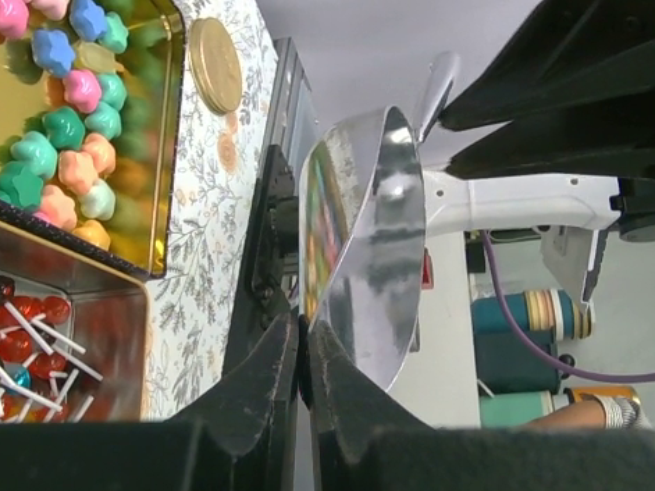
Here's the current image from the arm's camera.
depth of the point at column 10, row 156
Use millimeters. 255 millimeters
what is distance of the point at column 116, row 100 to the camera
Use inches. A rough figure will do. 13 inches
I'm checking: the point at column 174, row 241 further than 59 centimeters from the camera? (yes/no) no
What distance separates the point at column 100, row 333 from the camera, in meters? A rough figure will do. 0.27 meters
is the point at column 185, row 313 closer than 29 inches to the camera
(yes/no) yes
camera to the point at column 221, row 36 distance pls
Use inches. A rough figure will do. 20 inches
